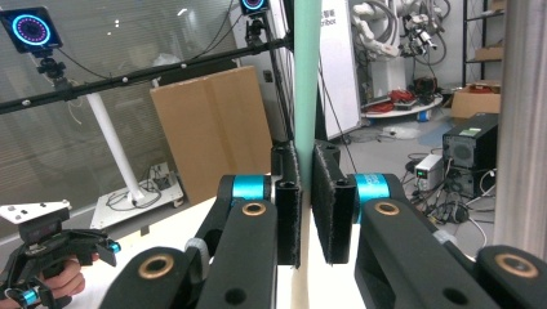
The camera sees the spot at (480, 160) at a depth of 1.40 m.
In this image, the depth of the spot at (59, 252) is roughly 0.39 m.
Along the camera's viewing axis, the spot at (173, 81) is 2.04 m out.
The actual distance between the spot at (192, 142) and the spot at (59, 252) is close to 1.65 m.
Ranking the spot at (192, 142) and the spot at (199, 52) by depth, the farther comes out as the spot at (199, 52).
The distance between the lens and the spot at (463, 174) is 1.45 m.
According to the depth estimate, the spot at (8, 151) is 2.14 m from the camera.
